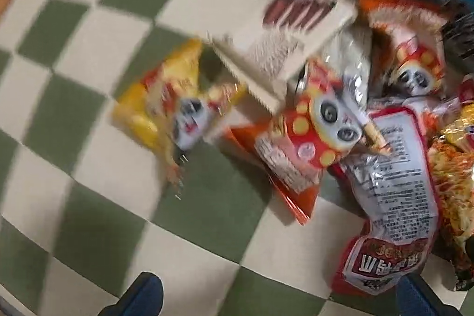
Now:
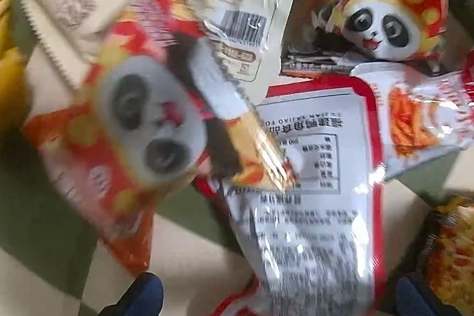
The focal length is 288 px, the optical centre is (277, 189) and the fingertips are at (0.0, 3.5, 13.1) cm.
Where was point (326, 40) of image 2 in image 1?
[388, 89]
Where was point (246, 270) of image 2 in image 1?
[358, 221]
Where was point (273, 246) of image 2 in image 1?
[382, 192]
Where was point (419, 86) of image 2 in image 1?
[436, 108]
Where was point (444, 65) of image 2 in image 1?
[447, 93]
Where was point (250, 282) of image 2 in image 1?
[361, 229]
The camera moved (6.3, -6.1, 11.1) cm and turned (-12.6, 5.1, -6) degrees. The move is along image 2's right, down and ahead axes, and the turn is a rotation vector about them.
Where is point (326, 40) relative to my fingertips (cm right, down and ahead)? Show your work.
Match in image 1: (388, 89)
Lens distortion: too large to triangulate
Depth by eye: about 11.1 cm
Right of the camera: about 2.1 cm
Down from the camera: about -6.4 cm
Offset = (right, down, depth) - fingertips = (2.1, -6.4, 11.1) - (0.0, 3.5, 13.1) = (2.1, -9.9, -2.0) cm
Between the fingers? no
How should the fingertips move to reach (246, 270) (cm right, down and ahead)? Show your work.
Match in image 1: (358, 221)
Lens distortion: small
Corrected for the turn = (358, 221) rotated by (12.6, -5.1, 6) degrees = (330, 164)
Disparity in y = 164 - 270 = -106 px
Pixels from centre = 164 - 189 = -25 px
Depth = (focal length * move down - pixels from centre * move ahead) / disparity = (288 * (-6.1) - (-25) * 11.1) / (-106) = (-1756.8 - (-277.5)) / (-106) = -1479.3 / (-106) = 14.0 cm
Right of the camera = (x - centre x) * depth / focal length = (246 - 277) * 14.0 / 288 = -1.5 cm
Down from the camera = (y - centre y) * depth / focal length = (270 - 189) * 14.0 / 288 = 3.9 cm
Offset = (right, down, depth) - fingertips = (-1.5, 3.9, 14.0) - (0.0, 3.5, 13.1) = (-1.5, 0.4, 0.9) cm
Between the fingers? maybe
